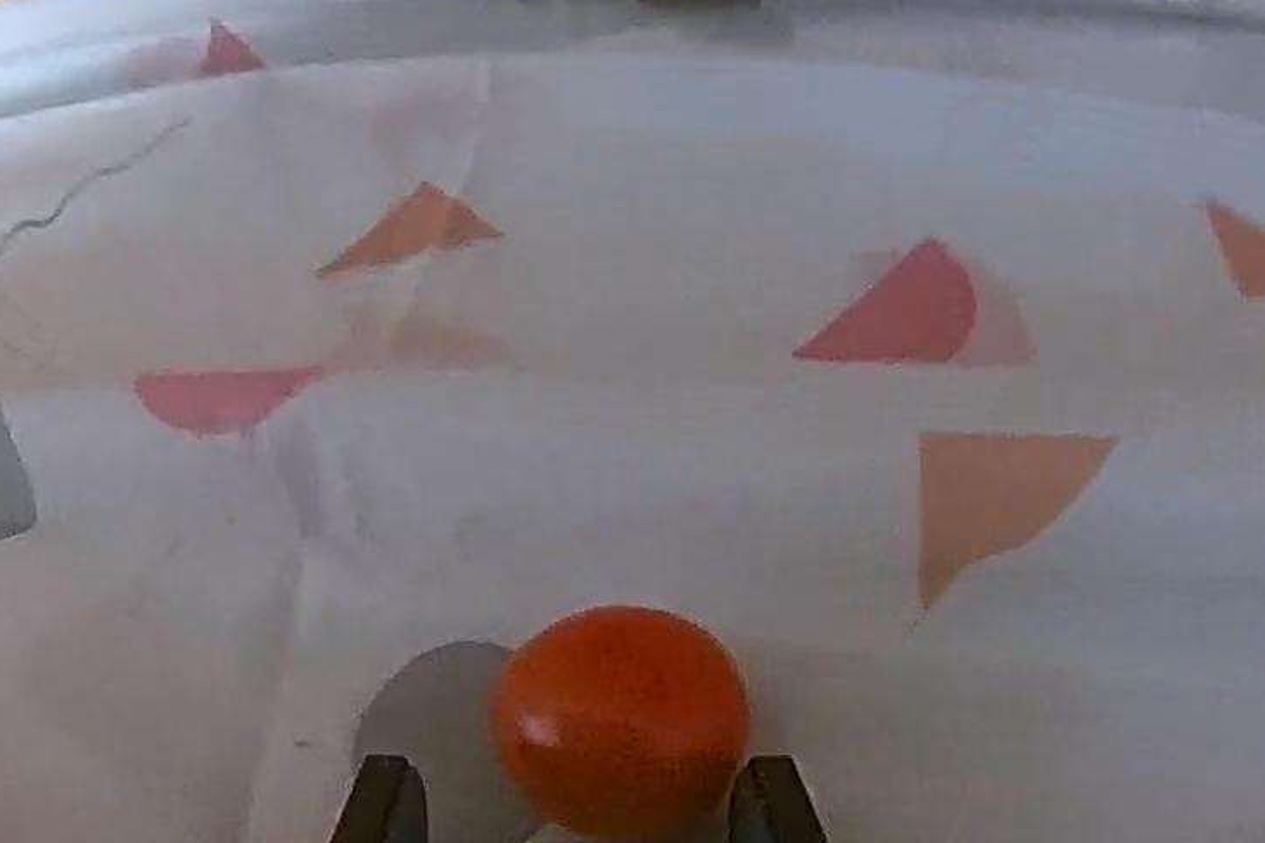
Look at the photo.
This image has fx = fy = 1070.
I need the width of the red ball at pixel (x=621, y=717). No need to be exact.
The physical width of the red ball at pixel (x=621, y=717) comes out to 3 centimeters.
What depth would a depth sensor at the camera report for the red ball at pixel (x=621, y=717)? No need to be exact.
The range from the camera to the red ball at pixel (x=621, y=717) is 12 centimeters.
